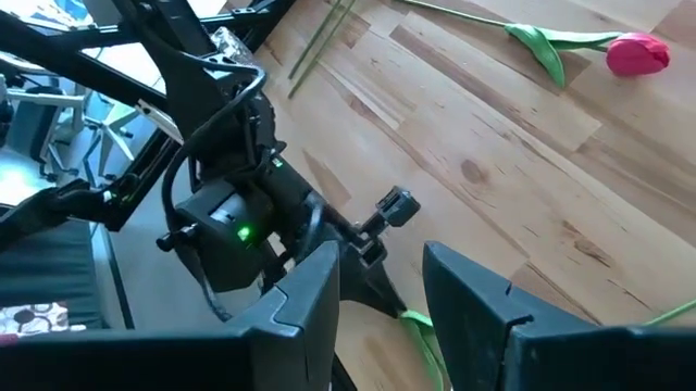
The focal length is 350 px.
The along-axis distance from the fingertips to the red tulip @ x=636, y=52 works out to 22.9 cm.
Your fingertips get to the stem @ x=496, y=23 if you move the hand 15.0 cm to the right, 9.9 cm up and 34.9 cm forward.
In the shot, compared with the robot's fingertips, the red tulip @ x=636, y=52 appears higher.
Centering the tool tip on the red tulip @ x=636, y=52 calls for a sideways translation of 23.0 cm to the right.
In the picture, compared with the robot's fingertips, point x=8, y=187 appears higher.
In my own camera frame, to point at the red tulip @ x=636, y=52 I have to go up.
